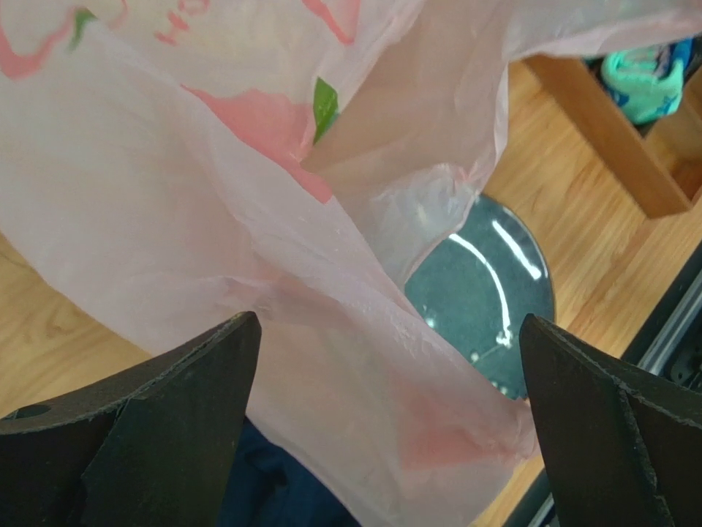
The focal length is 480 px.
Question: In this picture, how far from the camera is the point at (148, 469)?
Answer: 8.5 cm.

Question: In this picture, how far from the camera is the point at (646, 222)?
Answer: 49.7 cm.

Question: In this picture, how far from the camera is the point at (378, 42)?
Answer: 21.2 cm.

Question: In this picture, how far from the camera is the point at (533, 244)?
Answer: 42.2 cm.

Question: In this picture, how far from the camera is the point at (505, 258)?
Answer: 42.3 cm.

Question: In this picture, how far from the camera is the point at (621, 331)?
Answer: 47.1 cm.

